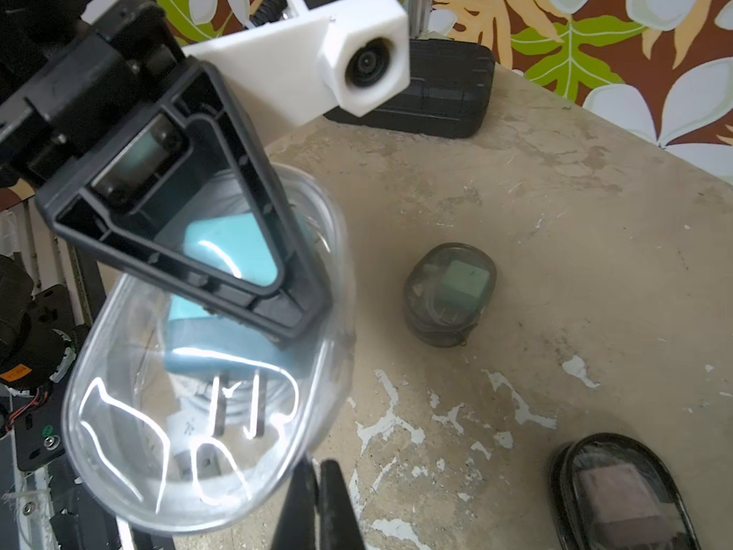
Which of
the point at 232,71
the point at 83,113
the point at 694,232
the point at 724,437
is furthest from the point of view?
the point at 694,232

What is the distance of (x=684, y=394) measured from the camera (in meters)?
0.361

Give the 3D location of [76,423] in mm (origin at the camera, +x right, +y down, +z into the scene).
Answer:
(-79, 38, 87)

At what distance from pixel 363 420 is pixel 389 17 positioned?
0.295 m

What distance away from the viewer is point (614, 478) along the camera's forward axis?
0.295 m

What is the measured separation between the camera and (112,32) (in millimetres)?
92

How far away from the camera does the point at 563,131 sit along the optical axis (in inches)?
22.11

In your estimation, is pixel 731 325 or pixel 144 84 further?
pixel 731 325

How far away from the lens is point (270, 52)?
130mm

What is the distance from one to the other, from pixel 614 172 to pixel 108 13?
57.2cm

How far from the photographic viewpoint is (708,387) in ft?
1.196

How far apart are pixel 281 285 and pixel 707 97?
619 millimetres

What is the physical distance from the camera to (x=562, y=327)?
39.3 cm

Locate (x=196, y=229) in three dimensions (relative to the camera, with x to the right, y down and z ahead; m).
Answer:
(-0.050, -0.013, 0.099)

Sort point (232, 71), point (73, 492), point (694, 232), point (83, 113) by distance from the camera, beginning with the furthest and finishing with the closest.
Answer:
point (694, 232)
point (73, 492)
point (232, 71)
point (83, 113)

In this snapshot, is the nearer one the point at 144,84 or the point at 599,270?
the point at 144,84

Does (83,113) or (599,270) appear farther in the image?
(599,270)

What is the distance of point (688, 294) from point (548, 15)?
417mm

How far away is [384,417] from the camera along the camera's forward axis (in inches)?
13.38

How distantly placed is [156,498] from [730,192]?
25.34 inches

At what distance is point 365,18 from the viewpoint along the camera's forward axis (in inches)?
5.17

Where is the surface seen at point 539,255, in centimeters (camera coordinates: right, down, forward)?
(19.1, -2.0, 44.2)

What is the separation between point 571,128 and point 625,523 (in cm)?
46.8
